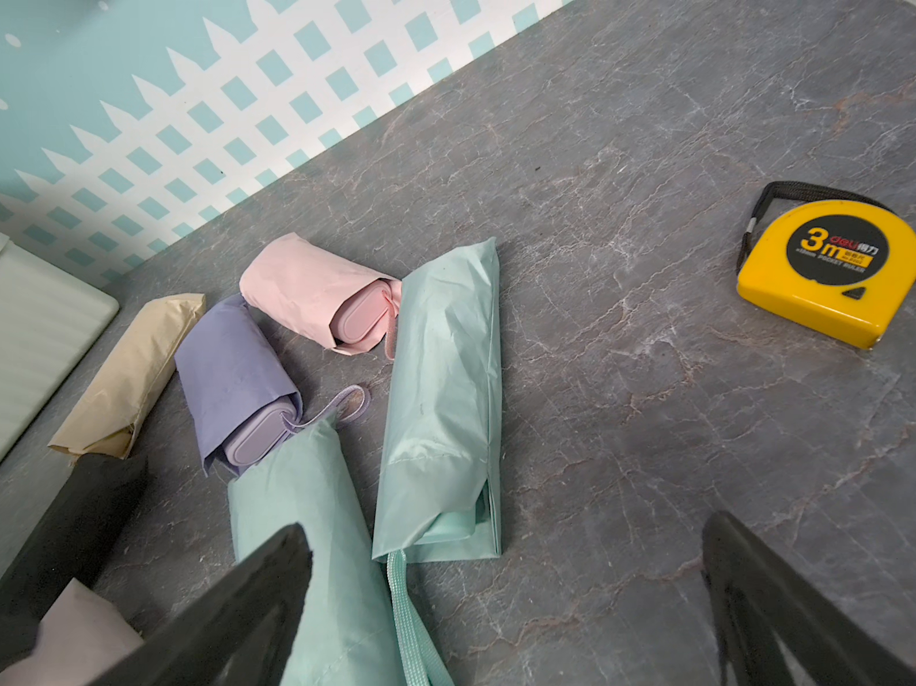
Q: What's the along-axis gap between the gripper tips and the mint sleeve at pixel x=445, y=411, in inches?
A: Around 3.8 inches
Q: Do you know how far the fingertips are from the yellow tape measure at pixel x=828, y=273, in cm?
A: Around 17.8 centimeters
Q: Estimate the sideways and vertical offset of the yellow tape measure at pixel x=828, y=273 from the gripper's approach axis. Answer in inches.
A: 5.6 inches to the right / 1.4 inches up
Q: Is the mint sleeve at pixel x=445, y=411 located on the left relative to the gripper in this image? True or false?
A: True
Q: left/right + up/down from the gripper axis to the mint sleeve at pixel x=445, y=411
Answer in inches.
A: 1.1 inches to the left / 1.3 inches down
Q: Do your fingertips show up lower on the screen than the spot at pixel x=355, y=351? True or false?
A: True
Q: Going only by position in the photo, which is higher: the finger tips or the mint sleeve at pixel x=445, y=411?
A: The mint sleeve at pixel x=445, y=411
